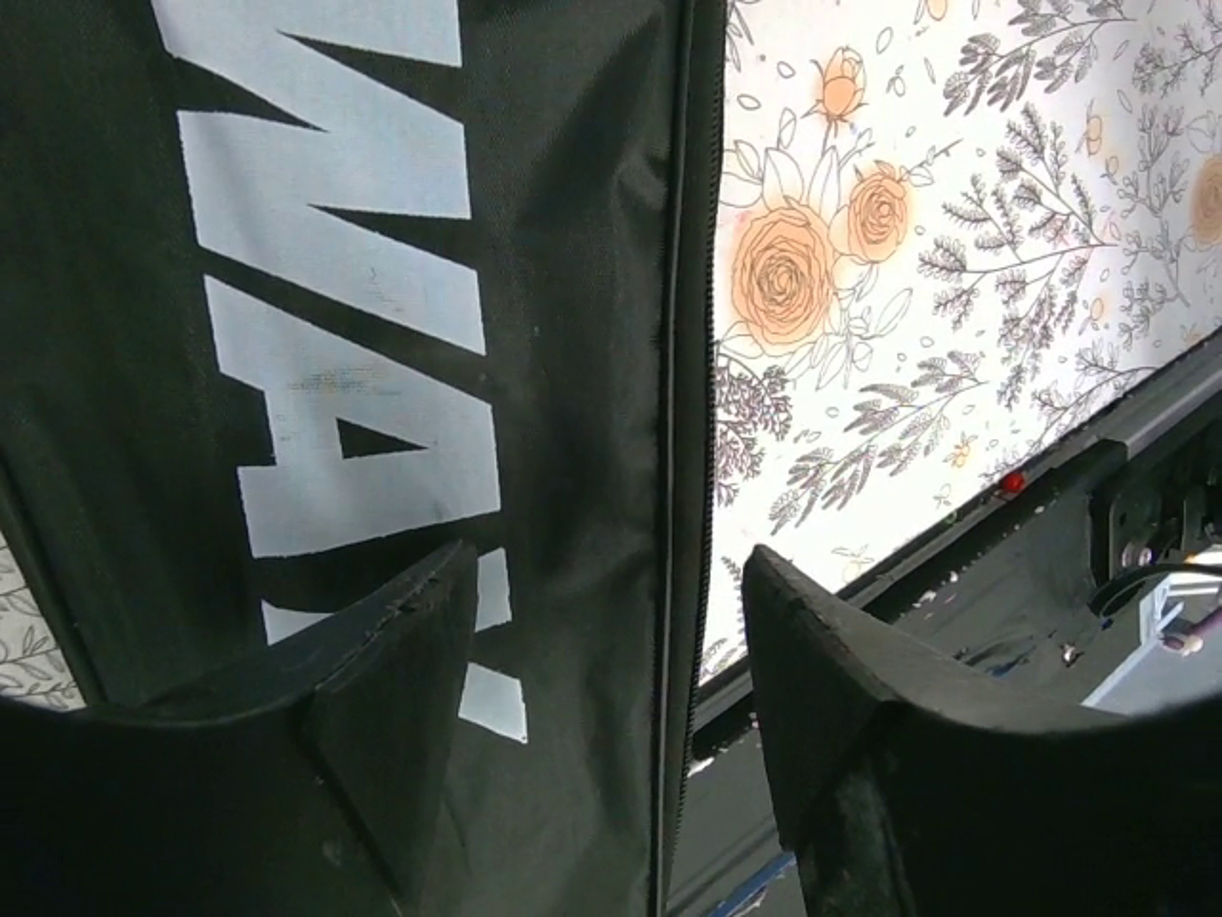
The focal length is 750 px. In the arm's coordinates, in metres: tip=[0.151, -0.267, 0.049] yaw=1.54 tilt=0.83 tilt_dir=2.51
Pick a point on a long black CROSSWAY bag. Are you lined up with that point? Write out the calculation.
Long black CROSSWAY bag: at (354, 268)
Spot straight below the gripper: (544, 528)
Gap right in the picture ≈ -0.040 m
Gap up in the picture ≈ 0.057 m
Picture right, in the arm's axes = (cos(yaw), sin(yaw)) = (cos(1.54), sin(1.54)) = (0.031, 1.000)
Picture up, in the arm's axes = (-sin(yaw), cos(yaw)) = (-1.000, 0.031)
Move = gap right × picture right + gap up × picture up = -0.040 × (0.031, 1.000) + 0.057 × (-1.000, 0.031) = (-0.058, -0.038) m
Target = tip + move = (0.151, -0.267) + (-0.058, -0.038) = (0.093, -0.305) m
Distance to move = √((-0.058)² + (-0.038)²) = 0.069 m
Lined up (within 0.02 m)? 0.069 ≥ 0.02, so no
